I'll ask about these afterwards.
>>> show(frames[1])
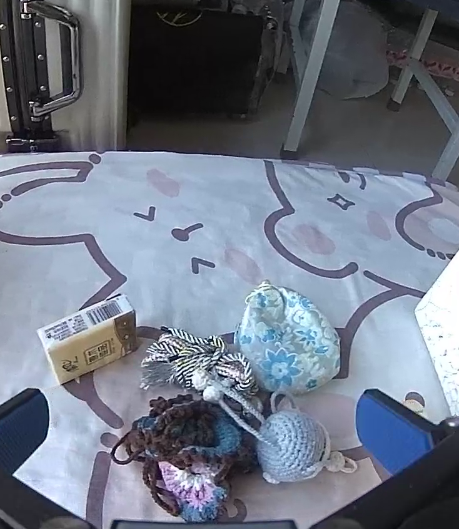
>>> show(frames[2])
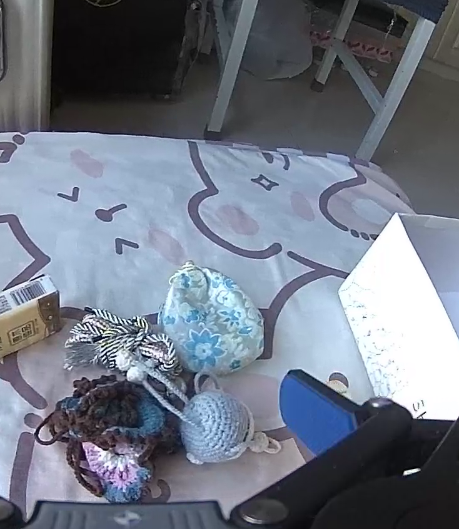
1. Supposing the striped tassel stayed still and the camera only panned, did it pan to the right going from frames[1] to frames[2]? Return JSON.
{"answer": "yes"}
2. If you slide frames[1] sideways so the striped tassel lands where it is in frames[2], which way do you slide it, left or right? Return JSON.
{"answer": "left"}
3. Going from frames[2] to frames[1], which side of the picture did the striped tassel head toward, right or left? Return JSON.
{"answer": "right"}
